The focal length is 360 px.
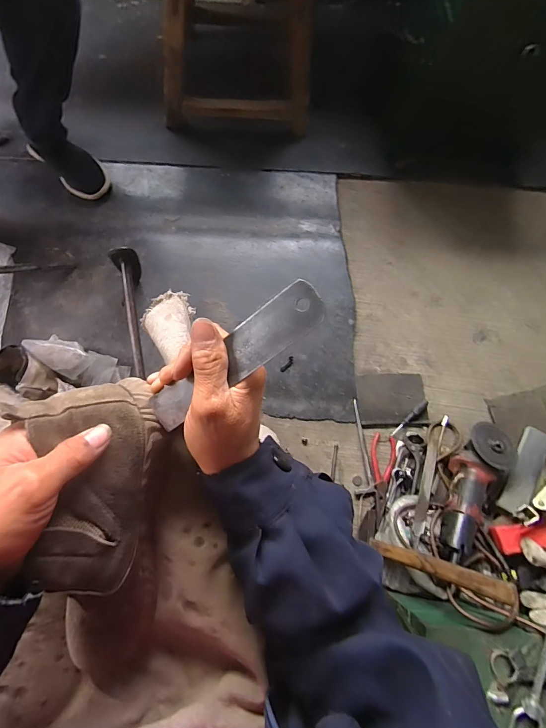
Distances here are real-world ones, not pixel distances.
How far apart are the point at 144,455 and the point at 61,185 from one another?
2.663ft

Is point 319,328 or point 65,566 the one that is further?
point 319,328

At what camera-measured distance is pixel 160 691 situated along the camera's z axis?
325mm

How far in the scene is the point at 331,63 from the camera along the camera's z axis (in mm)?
872

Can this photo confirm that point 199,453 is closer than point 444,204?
Yes

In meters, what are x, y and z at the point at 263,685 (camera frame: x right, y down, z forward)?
(-0.009, 0.254, 0.296)

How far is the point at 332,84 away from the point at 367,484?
0.92 m

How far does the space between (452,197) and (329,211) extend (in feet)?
0.96

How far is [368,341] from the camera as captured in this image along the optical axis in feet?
2.76

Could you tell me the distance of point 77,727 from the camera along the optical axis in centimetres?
30.4

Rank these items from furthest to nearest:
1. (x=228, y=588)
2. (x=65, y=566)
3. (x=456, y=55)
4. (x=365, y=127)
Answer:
(x=365, y=127)
(x=456, y=55)
(x=228, y=588)
(x=65, y=566)

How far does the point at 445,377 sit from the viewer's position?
0.82m

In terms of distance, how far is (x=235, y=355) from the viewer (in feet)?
0.86

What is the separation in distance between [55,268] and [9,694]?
72.9 cm

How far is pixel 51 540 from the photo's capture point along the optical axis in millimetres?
235

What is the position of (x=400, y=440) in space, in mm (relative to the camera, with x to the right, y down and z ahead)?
(260, 157, 786)

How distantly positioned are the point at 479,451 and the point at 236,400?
0.62 m

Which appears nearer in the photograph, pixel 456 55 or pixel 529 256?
pixel 456 55

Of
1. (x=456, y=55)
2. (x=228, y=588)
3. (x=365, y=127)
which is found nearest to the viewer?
(x=228, y=588)

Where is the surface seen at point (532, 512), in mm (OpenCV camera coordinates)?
(423, 242, 649)

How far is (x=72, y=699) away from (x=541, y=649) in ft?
1.92

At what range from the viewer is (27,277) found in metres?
0.75

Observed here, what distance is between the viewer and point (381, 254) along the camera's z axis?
877mm
